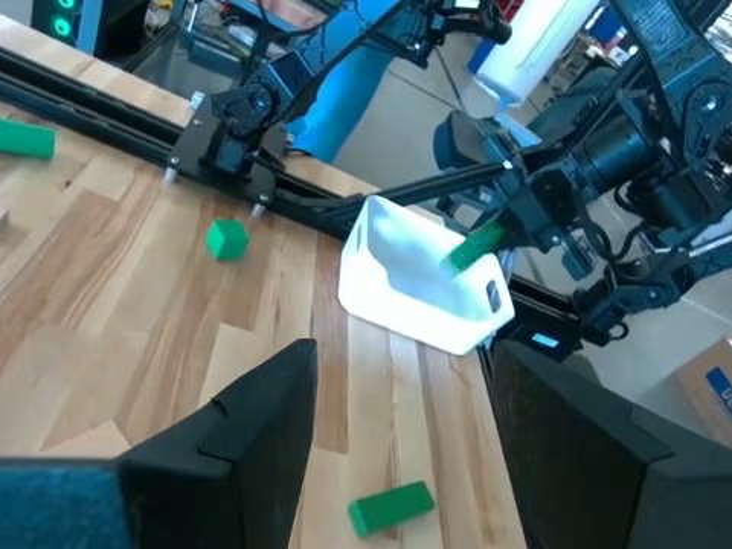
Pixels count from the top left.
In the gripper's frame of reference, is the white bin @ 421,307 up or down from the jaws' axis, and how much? Down by 15.8 cm
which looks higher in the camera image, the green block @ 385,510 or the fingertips The fingertips
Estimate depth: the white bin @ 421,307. 54.1 cm
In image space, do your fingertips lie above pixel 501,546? Yes
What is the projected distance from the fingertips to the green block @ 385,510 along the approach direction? 20.6 cm
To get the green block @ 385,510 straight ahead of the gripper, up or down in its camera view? Down
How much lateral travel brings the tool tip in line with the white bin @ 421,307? Right by 4.5 cm
